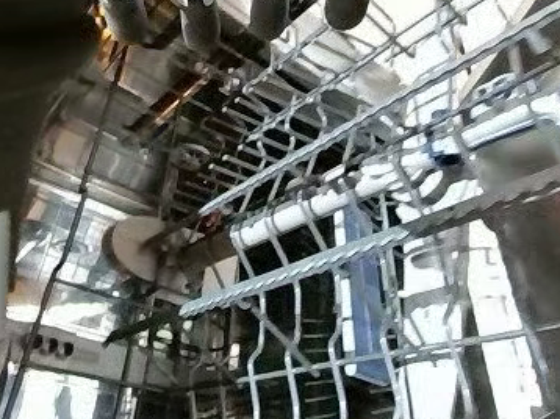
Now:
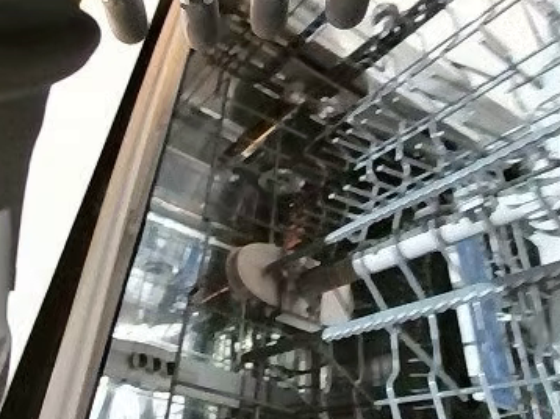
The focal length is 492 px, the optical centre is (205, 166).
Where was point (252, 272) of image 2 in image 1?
[128, 247]
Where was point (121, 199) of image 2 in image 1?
out of view
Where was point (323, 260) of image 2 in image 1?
[205, 234]
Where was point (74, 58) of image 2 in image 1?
on the gripper
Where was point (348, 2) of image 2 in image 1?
on the gripper
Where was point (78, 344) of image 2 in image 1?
out of view
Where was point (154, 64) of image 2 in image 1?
hidden
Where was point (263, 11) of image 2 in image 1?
on the gripper
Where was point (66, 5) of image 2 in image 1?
on the gripper
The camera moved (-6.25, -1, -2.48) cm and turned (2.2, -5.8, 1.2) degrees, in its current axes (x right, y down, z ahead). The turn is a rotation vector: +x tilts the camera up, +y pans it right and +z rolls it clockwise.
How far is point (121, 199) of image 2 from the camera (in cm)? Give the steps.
Same point in image 1: out of view, so can't triangulate
Estimated depth ≈ 29.6 cm
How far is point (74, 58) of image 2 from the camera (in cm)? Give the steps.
Same point in image 1: it moves with the camera, so can't triangulate
Estimated depth ≈ 6.3 cm
